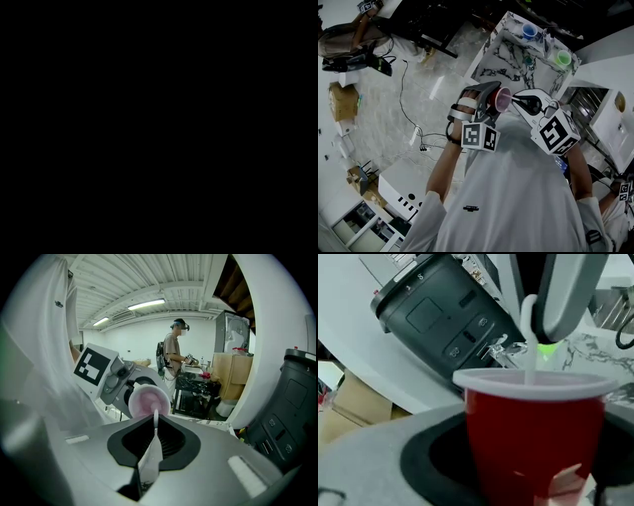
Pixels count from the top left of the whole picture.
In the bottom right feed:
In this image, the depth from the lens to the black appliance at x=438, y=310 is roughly 0.756 m.
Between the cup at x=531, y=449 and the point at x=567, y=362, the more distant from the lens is the point at x=567, y=362.
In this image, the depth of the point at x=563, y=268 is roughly 0.053 m.
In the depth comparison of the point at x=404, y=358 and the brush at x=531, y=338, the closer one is the brush at x=531, y=338.
